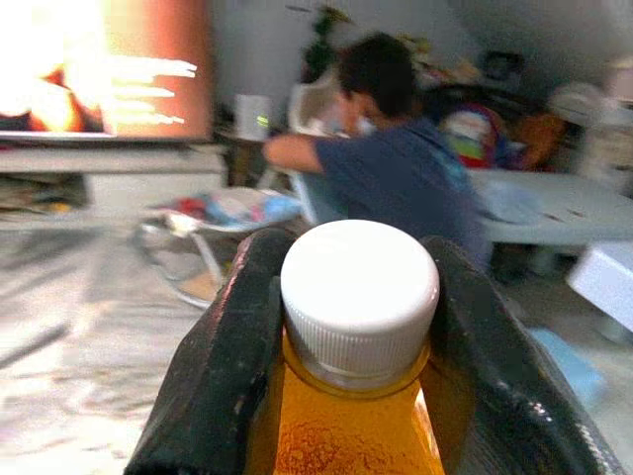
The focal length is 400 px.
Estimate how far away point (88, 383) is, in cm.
106.3
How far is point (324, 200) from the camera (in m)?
0.97
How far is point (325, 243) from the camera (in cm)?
7.5
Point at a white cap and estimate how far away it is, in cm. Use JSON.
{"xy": [361, 282], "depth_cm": 6.7}
